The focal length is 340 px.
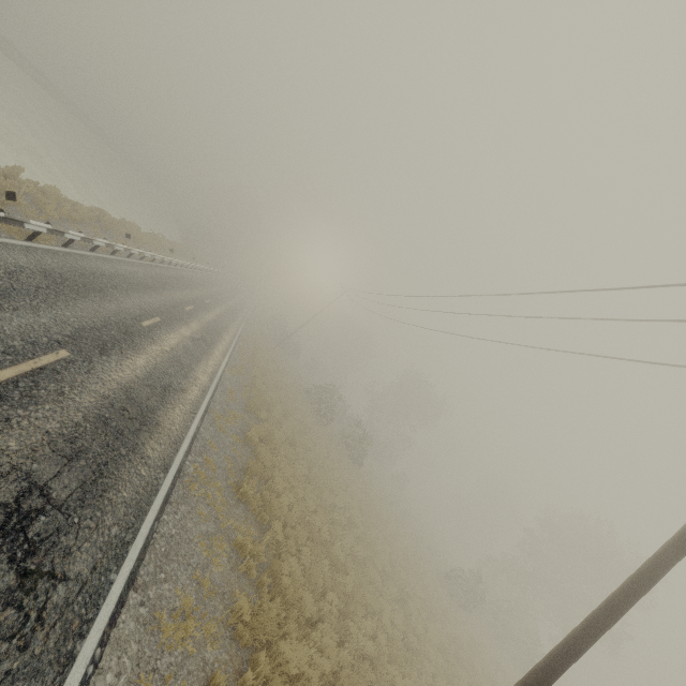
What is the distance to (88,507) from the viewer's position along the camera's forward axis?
5.62m

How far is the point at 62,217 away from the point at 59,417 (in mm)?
12737

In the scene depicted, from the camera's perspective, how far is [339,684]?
7.64 m

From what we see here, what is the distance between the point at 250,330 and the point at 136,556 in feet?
111

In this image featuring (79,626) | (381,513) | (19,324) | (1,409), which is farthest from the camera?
(381,513)

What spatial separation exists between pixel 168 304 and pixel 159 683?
52.4 feet

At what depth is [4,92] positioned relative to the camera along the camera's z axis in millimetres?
26141

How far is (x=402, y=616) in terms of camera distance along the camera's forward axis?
13.8m

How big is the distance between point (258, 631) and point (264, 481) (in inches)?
244

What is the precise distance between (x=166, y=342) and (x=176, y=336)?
5.30 ft

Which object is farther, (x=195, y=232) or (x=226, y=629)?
(x=195, y=232)

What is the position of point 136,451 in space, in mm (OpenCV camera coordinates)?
(-4575, 2412, 7605)

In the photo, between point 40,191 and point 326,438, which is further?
point 326,438

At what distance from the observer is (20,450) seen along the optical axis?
5.30 meters

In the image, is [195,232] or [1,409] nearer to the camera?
[1,409]

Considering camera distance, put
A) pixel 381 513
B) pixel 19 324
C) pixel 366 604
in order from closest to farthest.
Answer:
1. pixel 19 324
2. pixel 366 604
3. pixel 381 513

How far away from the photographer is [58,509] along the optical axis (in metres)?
5.16

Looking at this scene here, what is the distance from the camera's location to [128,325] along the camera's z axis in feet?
38.8

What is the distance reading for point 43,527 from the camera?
4797 mm
